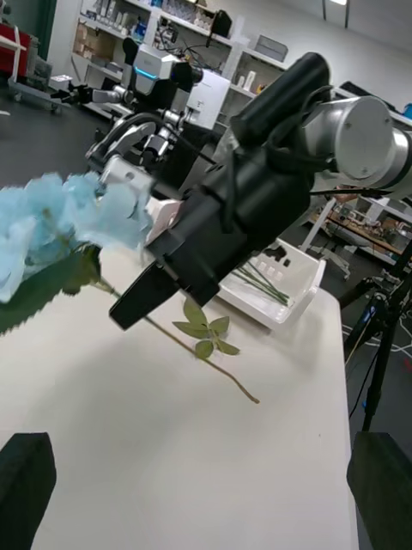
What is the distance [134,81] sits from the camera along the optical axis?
2.077 m

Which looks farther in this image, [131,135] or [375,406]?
[131,135]

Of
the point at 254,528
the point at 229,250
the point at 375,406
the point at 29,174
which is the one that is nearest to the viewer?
the point at 229,250

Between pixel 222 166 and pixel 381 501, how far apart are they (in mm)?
259

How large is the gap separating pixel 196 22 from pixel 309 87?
6.179 metres

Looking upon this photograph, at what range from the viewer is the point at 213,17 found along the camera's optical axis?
16.660 feet

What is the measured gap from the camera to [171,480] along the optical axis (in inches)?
13.46

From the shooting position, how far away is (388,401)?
2111 mm

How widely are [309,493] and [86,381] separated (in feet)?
0.973

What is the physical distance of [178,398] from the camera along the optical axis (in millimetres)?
437

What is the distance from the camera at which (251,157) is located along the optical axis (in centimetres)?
28.2

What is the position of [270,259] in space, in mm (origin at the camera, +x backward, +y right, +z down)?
(-874, 173, -42)

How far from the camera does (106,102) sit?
2132mm

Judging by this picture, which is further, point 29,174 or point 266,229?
point 29,174

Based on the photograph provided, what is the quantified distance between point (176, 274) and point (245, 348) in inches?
14.88

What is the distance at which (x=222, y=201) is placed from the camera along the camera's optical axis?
27.2 cm

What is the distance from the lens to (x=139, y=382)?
0.433 metres

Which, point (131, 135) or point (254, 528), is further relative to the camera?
point (131, 135)

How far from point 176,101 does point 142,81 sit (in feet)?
0.753

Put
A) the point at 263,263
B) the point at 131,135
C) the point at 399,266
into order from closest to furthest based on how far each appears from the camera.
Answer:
the point at 263,263 < the point at 399,266 < the point at 131,135

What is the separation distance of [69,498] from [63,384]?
12.5 cm

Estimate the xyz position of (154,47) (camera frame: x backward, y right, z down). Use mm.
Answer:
(-2038, -306, -1392)

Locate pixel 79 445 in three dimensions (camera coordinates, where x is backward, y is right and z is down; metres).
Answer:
(-0.334, -0.125, 0.171)
